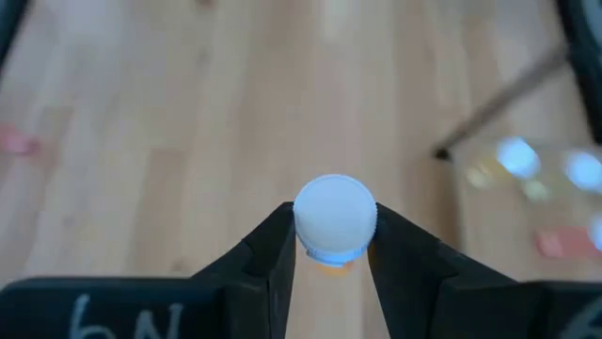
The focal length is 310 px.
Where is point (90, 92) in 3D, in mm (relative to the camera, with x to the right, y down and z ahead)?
(-244, -89, 354)

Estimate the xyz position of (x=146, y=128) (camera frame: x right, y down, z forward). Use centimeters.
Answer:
(-17.2, -4.5, 34.3)

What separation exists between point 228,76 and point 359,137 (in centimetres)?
17.6

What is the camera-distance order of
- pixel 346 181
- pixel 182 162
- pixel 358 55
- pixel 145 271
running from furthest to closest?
pixel 358 55 → pixel 182 162 → pixel 145 271 → pixel 346 181

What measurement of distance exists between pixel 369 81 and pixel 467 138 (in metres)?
0.14

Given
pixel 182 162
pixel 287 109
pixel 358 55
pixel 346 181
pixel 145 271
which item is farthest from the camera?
pixel 358 55

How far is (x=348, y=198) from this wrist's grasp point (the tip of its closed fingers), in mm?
18

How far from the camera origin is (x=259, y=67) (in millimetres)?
379

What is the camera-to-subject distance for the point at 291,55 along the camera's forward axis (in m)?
0.39

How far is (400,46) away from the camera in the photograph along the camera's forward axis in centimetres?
40.3

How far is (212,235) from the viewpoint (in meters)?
0.31

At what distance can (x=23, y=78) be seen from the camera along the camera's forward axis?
1.167 feet

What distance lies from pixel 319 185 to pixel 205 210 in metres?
0.24

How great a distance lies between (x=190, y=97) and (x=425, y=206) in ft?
0.97

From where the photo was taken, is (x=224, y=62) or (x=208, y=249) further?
(x=224, y=62)

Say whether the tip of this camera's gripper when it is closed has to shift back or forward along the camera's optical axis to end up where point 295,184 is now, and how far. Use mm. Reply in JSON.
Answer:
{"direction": "forward", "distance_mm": 222}

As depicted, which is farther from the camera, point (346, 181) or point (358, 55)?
point (358, 55)

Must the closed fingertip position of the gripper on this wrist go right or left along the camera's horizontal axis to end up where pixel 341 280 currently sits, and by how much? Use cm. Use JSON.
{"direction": "right", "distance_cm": 3.3}

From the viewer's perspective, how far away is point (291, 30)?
401 millimetres

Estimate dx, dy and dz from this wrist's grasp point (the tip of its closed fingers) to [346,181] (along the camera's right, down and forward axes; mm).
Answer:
(5, -15, -12)

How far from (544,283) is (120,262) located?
33.8 cm

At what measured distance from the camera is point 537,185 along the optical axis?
11.49 inches

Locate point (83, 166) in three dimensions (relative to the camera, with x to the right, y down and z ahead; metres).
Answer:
(-0.232, -0.003, 0.325)

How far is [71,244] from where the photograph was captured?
29.8cm

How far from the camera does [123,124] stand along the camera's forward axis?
1.126 ft

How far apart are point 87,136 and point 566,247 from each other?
1.633ft

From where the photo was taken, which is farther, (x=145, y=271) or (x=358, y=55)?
(x=358, y=55)
